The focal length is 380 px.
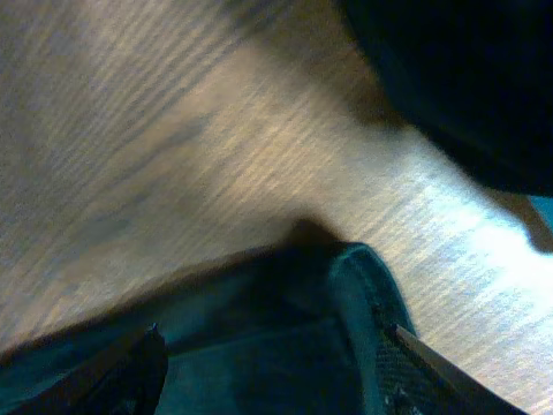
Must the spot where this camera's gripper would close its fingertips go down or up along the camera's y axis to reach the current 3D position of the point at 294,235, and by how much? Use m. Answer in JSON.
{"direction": "up", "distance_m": 0.023}

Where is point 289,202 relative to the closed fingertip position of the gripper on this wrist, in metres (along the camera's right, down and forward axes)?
(0.007, -0.037, 0.052)

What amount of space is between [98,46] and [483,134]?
0.432ft

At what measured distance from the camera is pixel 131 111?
0.142 metres

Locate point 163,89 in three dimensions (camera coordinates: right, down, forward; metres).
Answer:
(-0.043, -0.044, 0.139)

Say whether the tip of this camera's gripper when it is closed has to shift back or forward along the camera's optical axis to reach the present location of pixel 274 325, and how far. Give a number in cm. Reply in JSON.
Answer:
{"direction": "forward", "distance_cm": 6.4}

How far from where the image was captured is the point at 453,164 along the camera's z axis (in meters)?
0.137

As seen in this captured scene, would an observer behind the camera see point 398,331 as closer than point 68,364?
Yes

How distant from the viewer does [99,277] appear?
0.538 ft

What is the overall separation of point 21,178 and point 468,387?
172mm

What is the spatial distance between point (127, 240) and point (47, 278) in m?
0.045

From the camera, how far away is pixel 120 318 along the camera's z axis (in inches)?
6.66

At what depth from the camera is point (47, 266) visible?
6.49 inches

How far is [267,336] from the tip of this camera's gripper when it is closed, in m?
0.070

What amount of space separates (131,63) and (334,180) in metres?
0.088

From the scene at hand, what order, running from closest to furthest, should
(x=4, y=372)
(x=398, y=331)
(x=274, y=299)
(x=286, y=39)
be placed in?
(x=398, y=331) → (x=286, y=39) → (x=274, y=299) → (x=4, y=372)

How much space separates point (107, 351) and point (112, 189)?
0.093 metres

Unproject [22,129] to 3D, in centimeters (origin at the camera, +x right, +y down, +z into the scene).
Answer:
(-10.3, -3.2, 14.8)

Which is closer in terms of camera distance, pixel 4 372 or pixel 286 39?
pixel 286 39

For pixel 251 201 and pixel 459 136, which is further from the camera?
pixel 251 201

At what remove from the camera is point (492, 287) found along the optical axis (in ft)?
0.491

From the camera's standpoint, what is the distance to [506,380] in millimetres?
161

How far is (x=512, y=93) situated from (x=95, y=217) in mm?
151

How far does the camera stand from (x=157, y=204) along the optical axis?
0.152m

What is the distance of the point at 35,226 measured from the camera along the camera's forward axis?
160 millimetres

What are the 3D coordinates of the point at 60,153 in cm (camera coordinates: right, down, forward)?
(-8.8, -2.2, 14.9)

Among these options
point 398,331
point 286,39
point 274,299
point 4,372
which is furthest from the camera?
point 4,372
